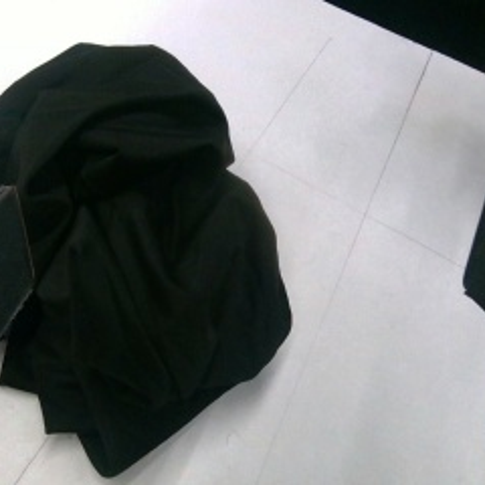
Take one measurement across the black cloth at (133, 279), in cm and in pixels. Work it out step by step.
Physical span ≈ 19.7 cm
Edge pixels: (6, 88), (213, 400)
Apparent span = √((213 - 6)² + (400 - 88)²) = 374 px
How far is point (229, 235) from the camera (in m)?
0.19
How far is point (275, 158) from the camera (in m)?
0.32
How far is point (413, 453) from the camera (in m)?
0.22
